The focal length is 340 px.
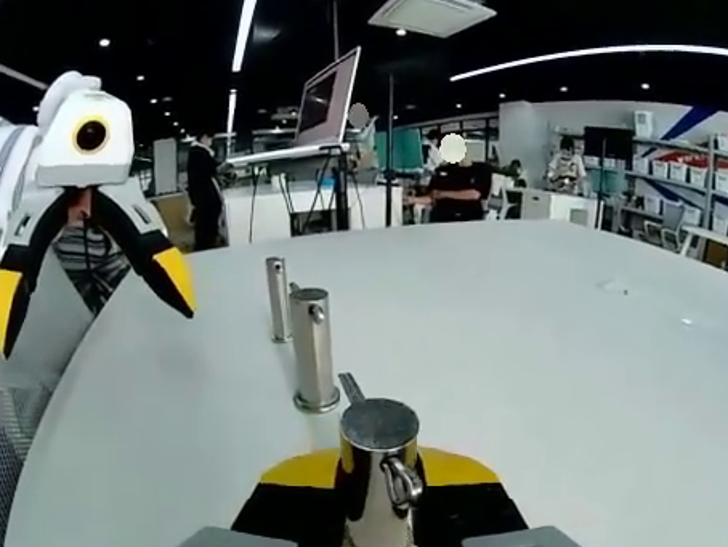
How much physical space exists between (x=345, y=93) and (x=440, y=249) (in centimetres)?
41.8

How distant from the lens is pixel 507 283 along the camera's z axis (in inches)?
14.70

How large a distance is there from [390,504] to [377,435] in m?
0.022

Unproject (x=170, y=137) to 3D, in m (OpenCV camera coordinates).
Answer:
(-3.088, -2.264, 4.532)

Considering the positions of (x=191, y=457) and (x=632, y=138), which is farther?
(x=632, y=138)

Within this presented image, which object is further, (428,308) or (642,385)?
(428,308)

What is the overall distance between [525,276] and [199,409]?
1.262ft

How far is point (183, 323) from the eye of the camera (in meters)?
0.276

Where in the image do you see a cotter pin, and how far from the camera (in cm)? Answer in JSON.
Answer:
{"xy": [400, 483], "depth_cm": 6.9}

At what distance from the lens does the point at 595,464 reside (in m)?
0.116

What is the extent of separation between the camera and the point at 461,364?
212 millimetres

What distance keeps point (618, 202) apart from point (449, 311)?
17.619ft

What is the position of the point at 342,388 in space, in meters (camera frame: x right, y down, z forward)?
(-0.013, 0.067, 0.189)

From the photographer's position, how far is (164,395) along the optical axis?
0.579 ft

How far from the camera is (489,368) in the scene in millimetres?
207

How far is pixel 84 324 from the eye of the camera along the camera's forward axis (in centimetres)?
27.0

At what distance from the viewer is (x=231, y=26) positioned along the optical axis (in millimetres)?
2670

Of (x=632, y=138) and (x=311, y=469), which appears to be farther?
(x=632, y=138)
